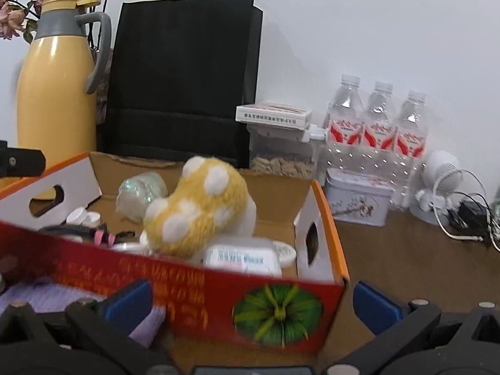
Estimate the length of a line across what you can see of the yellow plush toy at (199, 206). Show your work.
Actual span ≈ 9.5 cm
Endpoints: (145, 234), (246, 183)
Apparent span = √((246 − 145)² + (234 − 183)²) = 113 px
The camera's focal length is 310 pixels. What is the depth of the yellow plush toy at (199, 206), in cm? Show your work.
Depth = focal length × actual span ÷ apparent span = 310 × 9.5 ÷ 113 = 26.1 cm
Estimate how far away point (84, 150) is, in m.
0.413
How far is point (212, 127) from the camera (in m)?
0.463
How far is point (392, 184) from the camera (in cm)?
51.3
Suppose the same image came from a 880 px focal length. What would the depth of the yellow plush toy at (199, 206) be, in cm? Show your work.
Depth = focal length × actual span ÷ apparent span = 880 × 9.5 ÷ 113 = 74.0 cm
